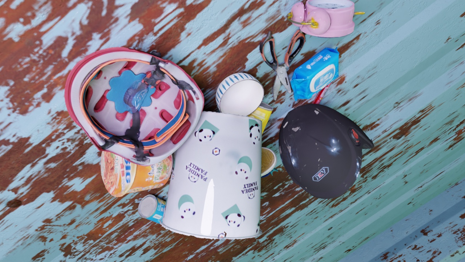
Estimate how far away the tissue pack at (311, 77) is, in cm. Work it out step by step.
Edge pixels: (291, 88), (339, 54)
True size ≈ 15.4 cm
Apparent size = √((339 − 291)² + (88 − 54)²) = 59 px
Focal length ≈ 330 px
Distance = focal length × true size ÷ apparent size = 330 × 15.4 ÷ 59 = 86.1 cm
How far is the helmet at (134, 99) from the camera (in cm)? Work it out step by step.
Edge pixels: (65, 105), (203, 105)
True size ≈ 26.8 cm
Apparent size = 203 − 65 = 138 px
Distance = focal length × true size ÷ apparent size = 330 × 26.8 ÷ 138 = 64.1 cm
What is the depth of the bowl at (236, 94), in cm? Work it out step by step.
Edge pixels: (215, 94), (263, 94)
True size ≈ 11.6 cm
Apparent size = 263 − 215 = 48 px
Distance = focal length × true size ÷ apparent size = 330 × 11.6 ÷ 48 = 79.8 cm
